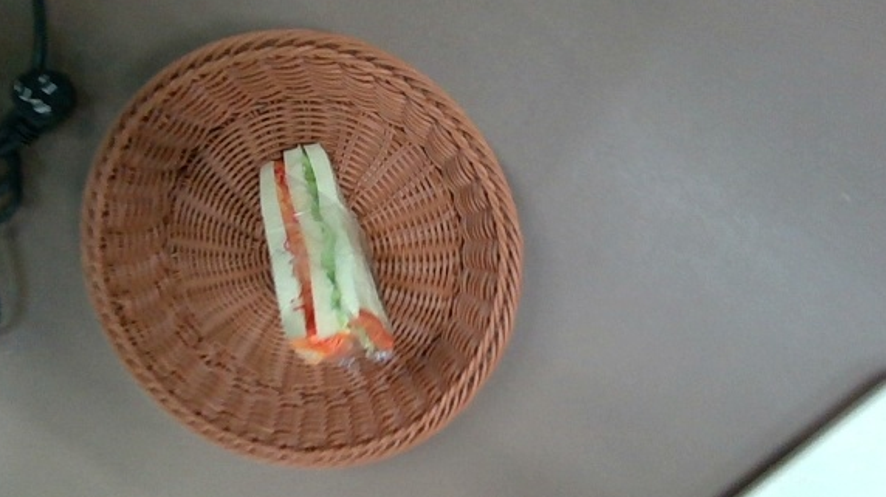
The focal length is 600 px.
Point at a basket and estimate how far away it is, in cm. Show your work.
Location: (155, 274)
Endpoints: (142, 88), (461, 408)
Span in the image = sqrt((461 - 142)^2 + (408 - 88)^2) = 452 px
Real span: about 29.6 cm
Distance = focal length * real span / span in the image = 600 * 29.6 / 452 = 39.3 cm
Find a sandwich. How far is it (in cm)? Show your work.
Location: (321, 254)
Endpoints: (283, 153), (344, 355)
Span in the image = sqrt((344 - 283)^2 + (355 - 153)^2) = 211 px
Real span: about 14.3 cm
Distance = focal length * real span / span in the image = 600 * 14.3 / 211 = 40.7 cm
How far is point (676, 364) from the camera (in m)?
0.450
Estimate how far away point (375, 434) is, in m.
0.428
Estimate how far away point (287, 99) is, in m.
0.402
